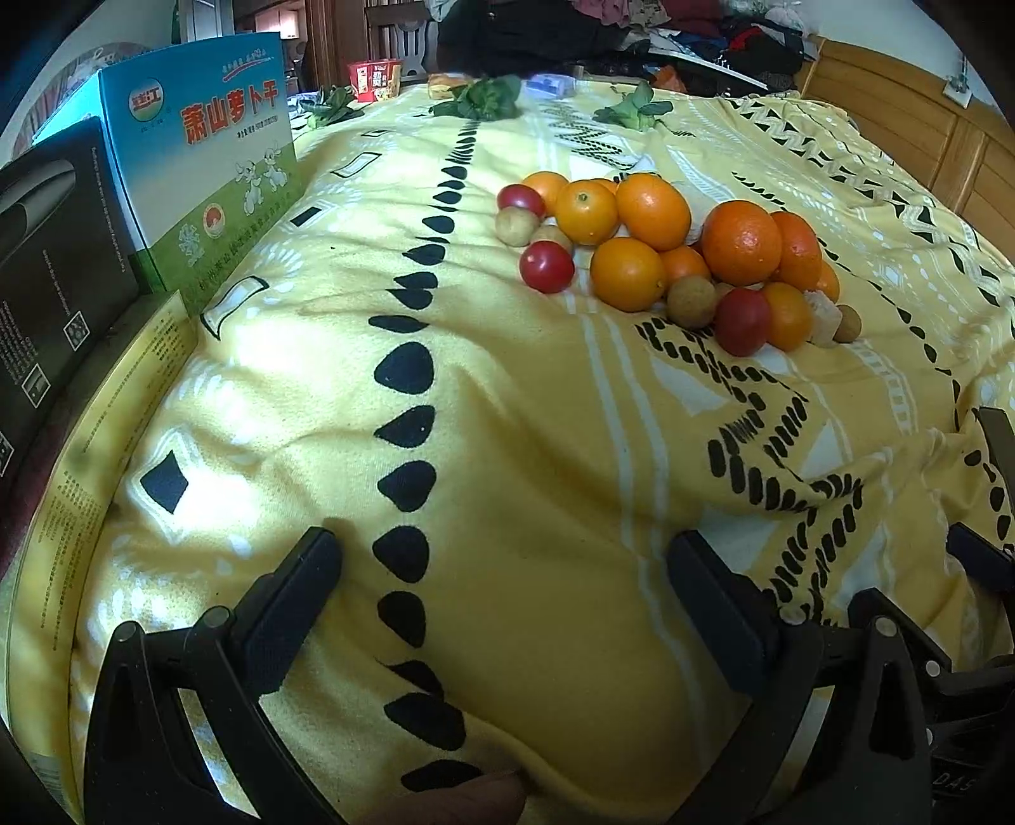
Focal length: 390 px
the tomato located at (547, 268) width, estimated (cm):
2.4
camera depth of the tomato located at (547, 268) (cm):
16.1
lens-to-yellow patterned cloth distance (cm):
10.3
